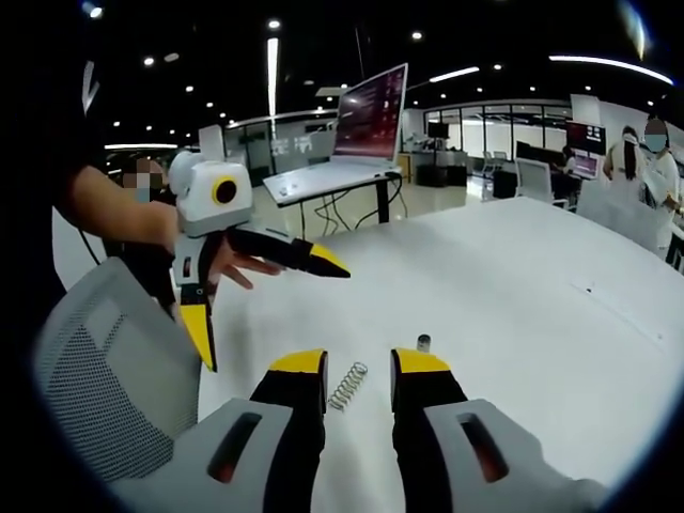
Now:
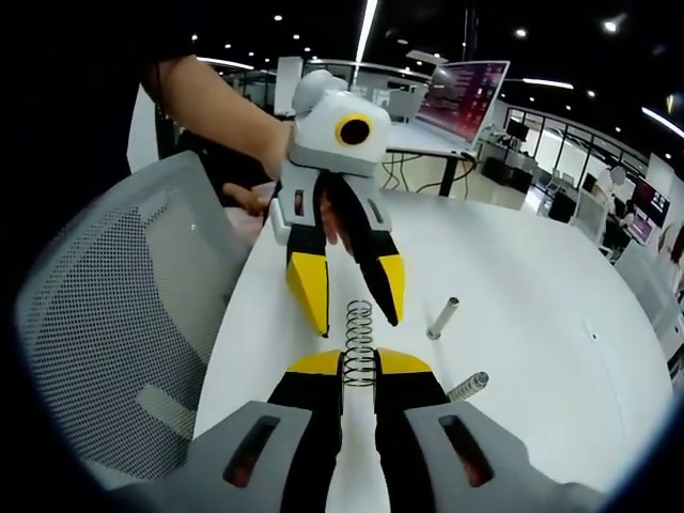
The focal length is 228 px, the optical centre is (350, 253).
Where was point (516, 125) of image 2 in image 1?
[436, 126]
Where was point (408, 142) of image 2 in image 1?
[333, 181]
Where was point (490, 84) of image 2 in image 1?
[394, 94]
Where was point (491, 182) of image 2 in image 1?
[428, 189]
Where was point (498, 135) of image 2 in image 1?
[422, 142]
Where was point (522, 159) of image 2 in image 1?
[451, 156]
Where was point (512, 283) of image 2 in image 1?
[481, 281]
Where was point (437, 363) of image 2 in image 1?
hidden
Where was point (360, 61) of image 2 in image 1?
[274, 114]
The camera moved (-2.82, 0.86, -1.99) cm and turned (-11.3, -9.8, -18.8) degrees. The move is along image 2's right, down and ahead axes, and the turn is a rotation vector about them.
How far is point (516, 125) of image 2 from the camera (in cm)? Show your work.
Match in image 1: (436, 126)
Lens distortion: too large to triangulate
Depth by eye ≈ 300.4 cm
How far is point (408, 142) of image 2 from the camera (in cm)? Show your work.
Match in image 1: (333, 181)
Lens distortion: too large to triangulate
Depth by eye ≈ 40.5 cm
